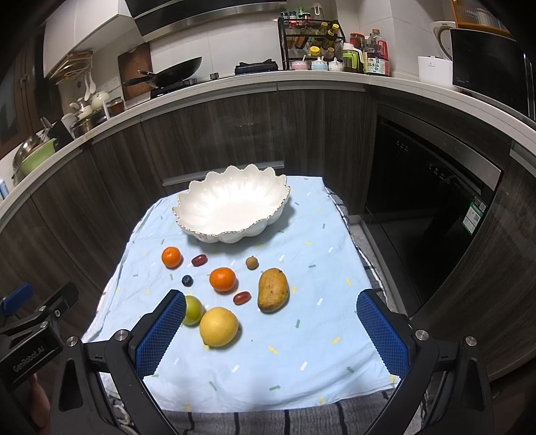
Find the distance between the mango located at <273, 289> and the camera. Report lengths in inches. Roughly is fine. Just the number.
12
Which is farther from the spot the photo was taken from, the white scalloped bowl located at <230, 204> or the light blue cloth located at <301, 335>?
white scalloped bowl
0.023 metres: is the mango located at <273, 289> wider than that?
Yep
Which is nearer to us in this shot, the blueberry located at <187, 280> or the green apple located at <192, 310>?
green apple
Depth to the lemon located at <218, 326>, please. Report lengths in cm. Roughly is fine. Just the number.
26
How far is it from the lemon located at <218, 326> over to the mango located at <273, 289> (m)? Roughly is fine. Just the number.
0.10
